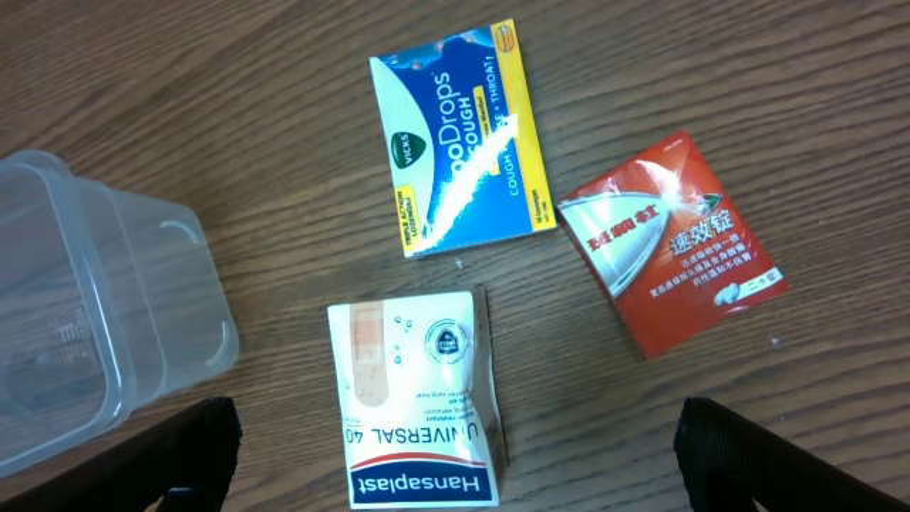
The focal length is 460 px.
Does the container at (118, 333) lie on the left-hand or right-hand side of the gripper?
left
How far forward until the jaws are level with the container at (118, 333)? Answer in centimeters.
10.5
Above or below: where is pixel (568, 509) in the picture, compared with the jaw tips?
below
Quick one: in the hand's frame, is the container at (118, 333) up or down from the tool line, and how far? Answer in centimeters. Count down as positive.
5.1
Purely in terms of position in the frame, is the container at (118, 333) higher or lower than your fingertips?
higher
